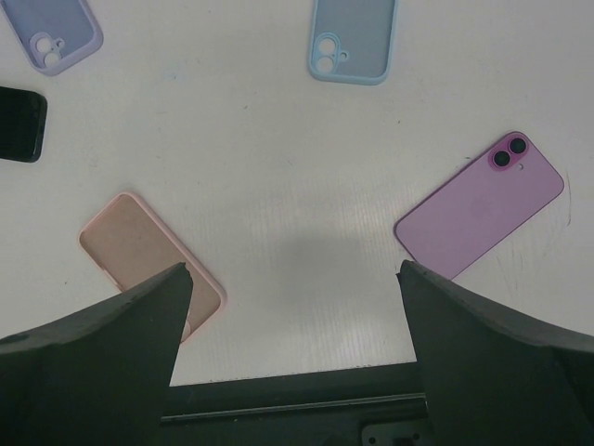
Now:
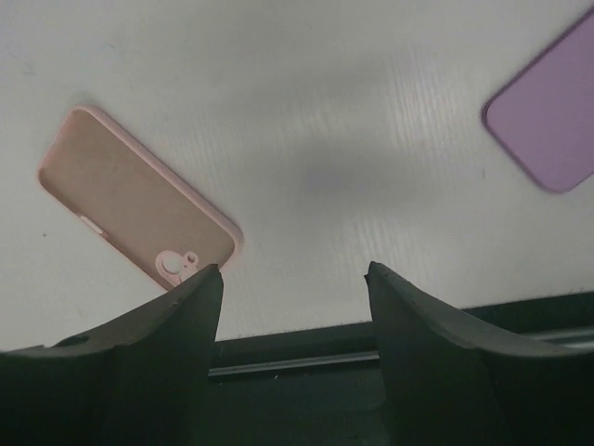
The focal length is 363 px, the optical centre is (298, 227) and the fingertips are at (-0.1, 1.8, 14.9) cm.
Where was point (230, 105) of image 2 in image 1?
[232, 204]
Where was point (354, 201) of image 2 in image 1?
[310, 281]
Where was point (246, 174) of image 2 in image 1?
[237, 252]
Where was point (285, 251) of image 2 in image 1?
[257, 312]
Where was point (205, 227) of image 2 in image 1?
[200, 287]
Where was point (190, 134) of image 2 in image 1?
[201, 220]
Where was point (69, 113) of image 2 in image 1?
[116, 196]
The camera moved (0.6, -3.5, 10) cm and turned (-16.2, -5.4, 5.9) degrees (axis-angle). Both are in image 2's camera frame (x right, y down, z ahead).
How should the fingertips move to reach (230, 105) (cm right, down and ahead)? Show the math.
Same point in image 1: (232, 204)
Lens distortion: small
Without the rotation = (232, 204) rotated by (16.2, 5.4, -5.9) degrees = (257, 103)
Shift in x = 257 - 230 = 27 px
Pixels from centre = 257 - 298 = -41 px
Depth = (focal length * move right - pixels from centre * move ahead) / shift = (363 * 0.6 - (-41) * 10) / 27 = (217.8 - (-410)) / 27 = 627.8 / 27 = 23.3 cm
Right of the camera = (x - centre x) * depth / focal length = (230 - 298) * 23.3 / 363 = -4.4 cm
Down from the camera = (y - centre y) * depth / focal length = (105 - 227) * 23.3 / 363 = -7.8 cm
Offset = (right, down, depth) - fingertips = (-4.4, -7.8, 23.3) - (-0.1, 1.8, 14.9) = (-4.3, -9.6, 8.4) cm
Between the fingers? no
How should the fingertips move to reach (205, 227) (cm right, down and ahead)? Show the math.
Same point in image 1: (200, 287)
Lens distortion: small
Without the rotation = (200, 287) rotated by (16.2, 5.4, -5.9) degrees = (238, 191)
Shift in y = 191 - 227 = -36 px
Pixels from centre = 191 - 227 = -36 px
Depth = (focal length * move down - pixels from centre * move ahead) / shift = (363 * (-3.5) - (-36) * 10) / (-36) = (-1270.5 - (-360)) / (-36) = -910.5 / (-36) = 25.3 cm
Right of the camera = (x - centre x) * depth / focal length = (205 - 298) * 25.3 / 363 = -6.5 cm
Down from the camera = (y - centre y) * depth / focal length = (227 - 227) * 25.3 / 363 = 0.0 cm
Offset = (right, down, depth) - fingertips = (-6.5, 0.0, 25.3) - (-0.1, 1.8, 14.9) = (-6.4, -1.8, 10.4) cm
Between the fingers? no
